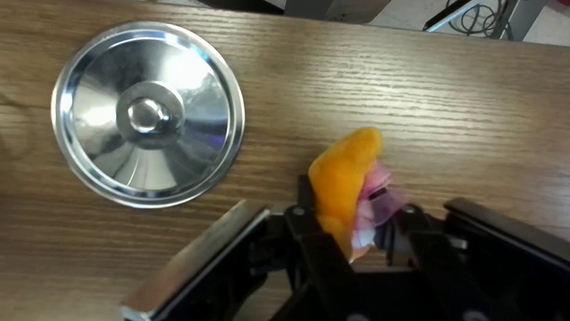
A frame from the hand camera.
1. Tell me the width of the lid near 147,100 in the real world. Answer in meters. Reply in plain English.
The width of the lid near 147,100 is 0.099 meters.
2. Estimate depth: the lid near 147,100. Answer in meters. Reply in plain English.
The distance between the lens and the lid near 147,100 is 0.176 meters.
